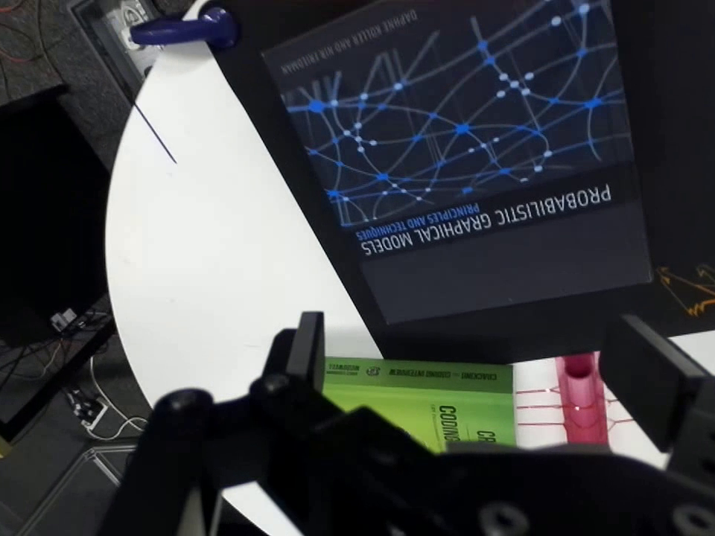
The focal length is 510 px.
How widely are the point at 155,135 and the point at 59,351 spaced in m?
1.85

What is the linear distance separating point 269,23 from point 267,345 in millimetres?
373

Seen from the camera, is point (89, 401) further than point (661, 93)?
Yes

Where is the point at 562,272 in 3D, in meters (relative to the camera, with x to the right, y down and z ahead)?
(0.152, 0.003, 0.377)

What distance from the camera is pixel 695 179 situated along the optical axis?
397 millimetres

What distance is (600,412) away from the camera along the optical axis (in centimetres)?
54.0

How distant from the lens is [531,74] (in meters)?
0.31

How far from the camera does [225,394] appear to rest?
0.72 metres

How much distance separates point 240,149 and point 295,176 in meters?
0.06

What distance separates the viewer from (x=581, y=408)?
1.742ft

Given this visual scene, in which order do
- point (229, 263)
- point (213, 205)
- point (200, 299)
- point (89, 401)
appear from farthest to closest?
point (89, 401), point (200, 299), point (229, 263), point (213, 205)

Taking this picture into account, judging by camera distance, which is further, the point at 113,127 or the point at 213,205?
the point at 113,127

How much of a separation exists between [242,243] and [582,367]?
0.38 meters

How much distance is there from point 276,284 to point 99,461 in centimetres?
233.4

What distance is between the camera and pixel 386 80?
1.093 ft

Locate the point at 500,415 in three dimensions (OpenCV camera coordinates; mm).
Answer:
(148, 152, 526)

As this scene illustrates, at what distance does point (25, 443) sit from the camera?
7.808ft

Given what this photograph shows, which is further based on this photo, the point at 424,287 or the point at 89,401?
the point at 89,401

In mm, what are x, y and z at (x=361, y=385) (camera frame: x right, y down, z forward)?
(4, 131, 569)

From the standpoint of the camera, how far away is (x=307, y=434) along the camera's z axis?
0.10m

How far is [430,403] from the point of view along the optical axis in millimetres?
549

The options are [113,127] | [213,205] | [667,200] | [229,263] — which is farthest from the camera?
[113,127]

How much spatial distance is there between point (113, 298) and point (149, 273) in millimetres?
82
